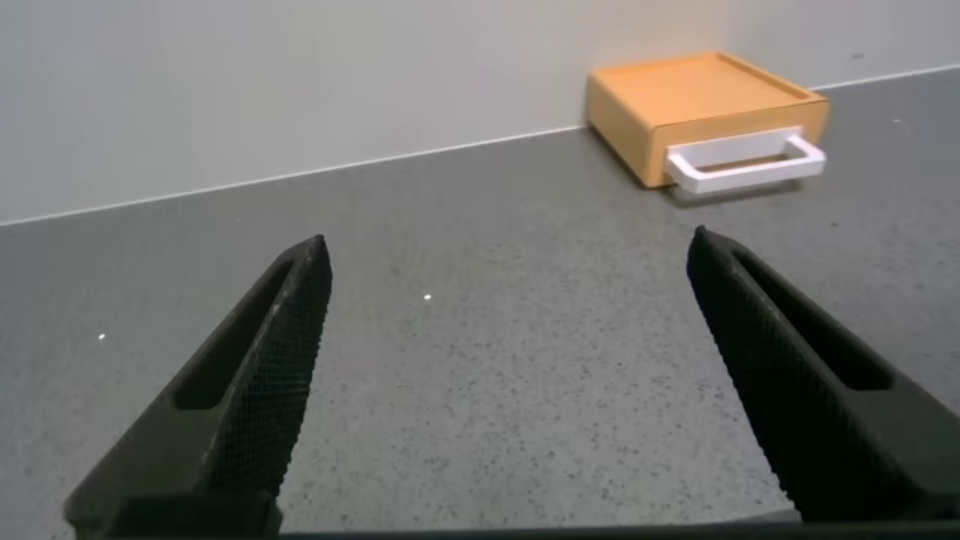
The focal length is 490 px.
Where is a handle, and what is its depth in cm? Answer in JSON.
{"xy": [782, 141], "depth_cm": 52.3}
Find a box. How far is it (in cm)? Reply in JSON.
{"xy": [711, 126], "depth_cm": 50.9}
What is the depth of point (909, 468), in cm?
6.1
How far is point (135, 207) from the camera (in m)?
0.687
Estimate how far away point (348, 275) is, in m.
0.495
